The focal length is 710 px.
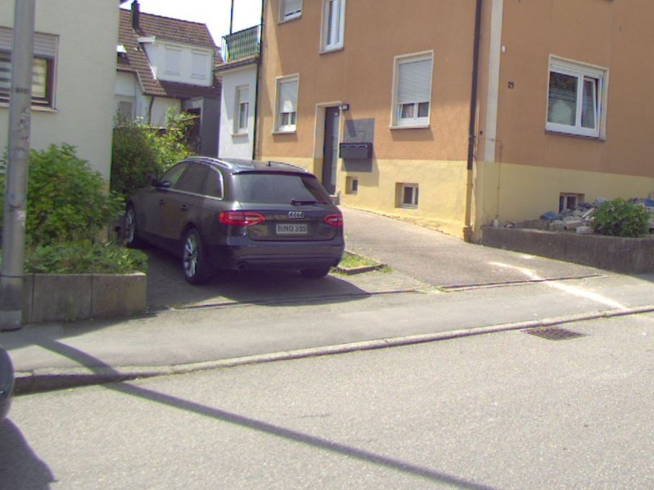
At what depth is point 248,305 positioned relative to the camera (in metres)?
7.49

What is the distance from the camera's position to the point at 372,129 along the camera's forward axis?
49.5 ft

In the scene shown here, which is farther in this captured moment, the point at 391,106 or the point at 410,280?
the point at 391,106

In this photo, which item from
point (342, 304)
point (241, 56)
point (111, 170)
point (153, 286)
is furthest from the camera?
point (241, 56)

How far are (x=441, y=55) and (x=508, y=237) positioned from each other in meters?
3.67

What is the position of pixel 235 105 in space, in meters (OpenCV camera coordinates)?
(-2.70, -4.00, 21.25)

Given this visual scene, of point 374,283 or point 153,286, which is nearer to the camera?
point 153,286

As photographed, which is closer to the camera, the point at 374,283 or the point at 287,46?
the point at 374,283

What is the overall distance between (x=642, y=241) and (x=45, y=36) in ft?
30.0

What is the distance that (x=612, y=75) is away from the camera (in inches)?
559

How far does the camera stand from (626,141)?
14.6 metres

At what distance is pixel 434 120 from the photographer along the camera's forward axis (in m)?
13.4

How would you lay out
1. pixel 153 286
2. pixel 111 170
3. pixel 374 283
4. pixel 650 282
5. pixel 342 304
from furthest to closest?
pixel 111 170 → pixel 650 282 → pixel 374 283 → pixel 153 286 → pixel 342 304

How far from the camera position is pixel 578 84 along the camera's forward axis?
45.2 feet

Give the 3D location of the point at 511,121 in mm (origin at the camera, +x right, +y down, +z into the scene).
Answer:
(3419, -2174, 12710)

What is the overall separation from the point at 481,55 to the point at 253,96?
897cm

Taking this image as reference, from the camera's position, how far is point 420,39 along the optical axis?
13.7m

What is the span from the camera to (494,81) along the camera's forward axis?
40.7ft

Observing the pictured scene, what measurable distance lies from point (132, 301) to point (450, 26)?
833 cm

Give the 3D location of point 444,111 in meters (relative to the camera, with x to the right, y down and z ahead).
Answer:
(2.22, -2.43, 13.14)

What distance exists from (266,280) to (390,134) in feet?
22.1

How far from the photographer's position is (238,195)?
26.3 ft

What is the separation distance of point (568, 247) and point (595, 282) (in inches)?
75.9
